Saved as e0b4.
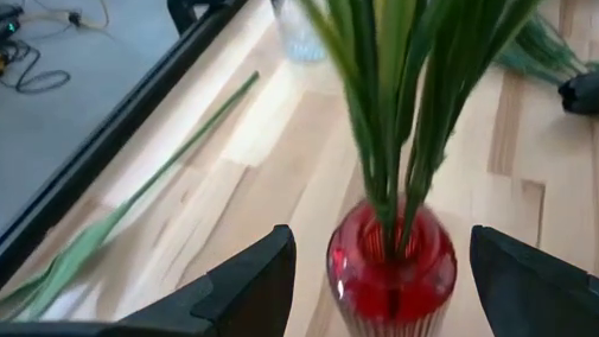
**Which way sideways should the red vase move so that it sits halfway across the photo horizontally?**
Left

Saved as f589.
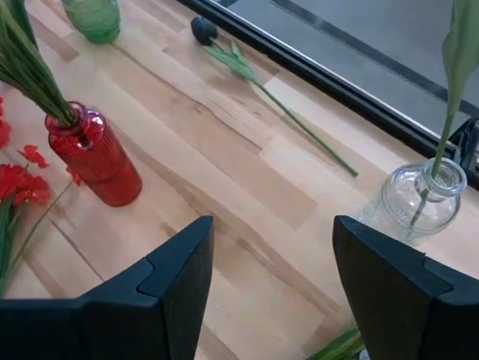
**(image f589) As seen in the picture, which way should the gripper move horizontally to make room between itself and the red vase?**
Right

